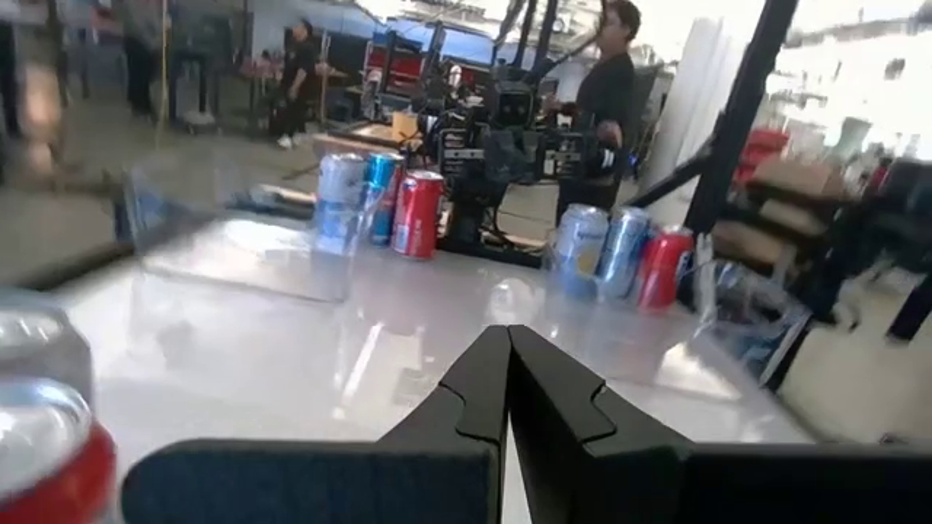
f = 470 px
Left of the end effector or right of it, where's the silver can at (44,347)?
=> left
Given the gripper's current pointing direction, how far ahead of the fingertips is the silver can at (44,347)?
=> about 2.7 inches
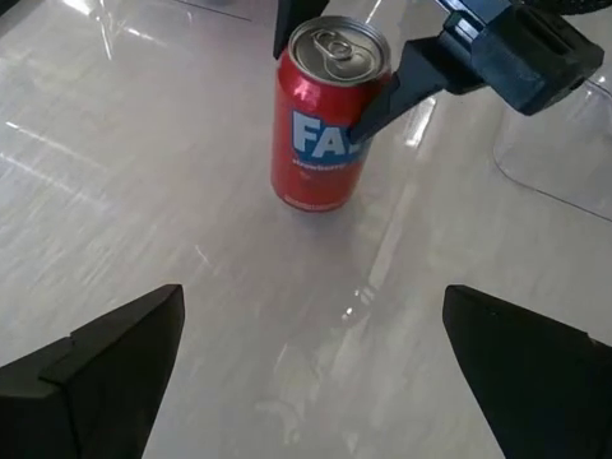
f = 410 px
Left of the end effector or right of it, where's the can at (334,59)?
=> right
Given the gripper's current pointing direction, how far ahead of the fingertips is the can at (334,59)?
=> about 5.3 inches
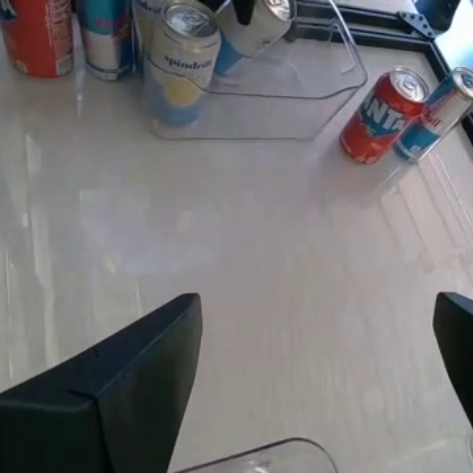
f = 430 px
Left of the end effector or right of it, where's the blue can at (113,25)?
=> left
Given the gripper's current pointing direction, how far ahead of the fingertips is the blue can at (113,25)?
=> about 15.3 inches
